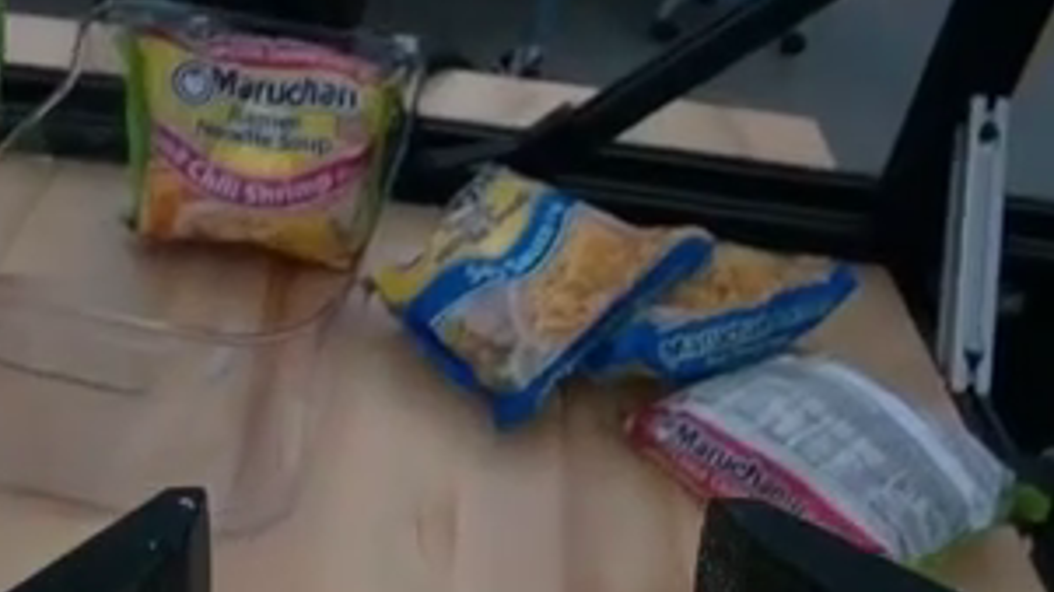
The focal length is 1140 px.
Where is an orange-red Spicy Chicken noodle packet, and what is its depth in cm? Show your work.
Position in the image: (264, 113)
Edges: (127, 119), (394, 158)
Size in pixels = sqrt((394 - 127)^2 + (158 - 119)^2) = 270 px
Actual size: about 12.6 cm
Distance = focal length * actual size / size in pixels = 1140 * 12.6 / 270 = 53.2 cm
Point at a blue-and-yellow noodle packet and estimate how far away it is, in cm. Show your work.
Position in the image: (730, 320)
Edges: (685, 281), (752, 361)
Size in pixels = sqrt((752 - 685)^2 + (361 - 281)^2) = 104 px
Actual size: about 4.8 cm
Distance = focal length * actual size / size in pixels = 1140 * 4.8 / 104 = 52.6 cm
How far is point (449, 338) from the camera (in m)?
0.513
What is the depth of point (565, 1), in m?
3.240
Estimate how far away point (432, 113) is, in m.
0.734
